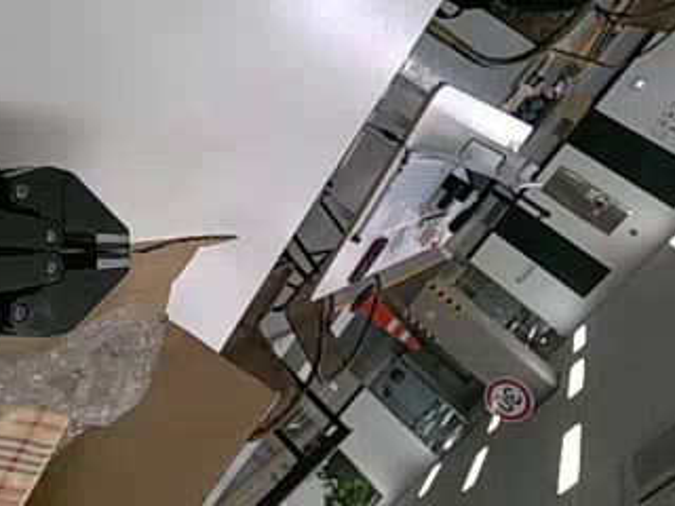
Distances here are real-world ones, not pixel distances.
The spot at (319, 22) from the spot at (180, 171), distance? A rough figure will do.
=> 154 millimeters.
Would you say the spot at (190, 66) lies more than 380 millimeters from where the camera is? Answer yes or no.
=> No.
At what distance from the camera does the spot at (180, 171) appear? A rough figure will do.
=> 336 millimeters.
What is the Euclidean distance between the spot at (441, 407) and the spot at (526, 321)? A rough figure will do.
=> 2014 millimeters.
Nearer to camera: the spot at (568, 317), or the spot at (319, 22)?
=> The spot at (319, 22).
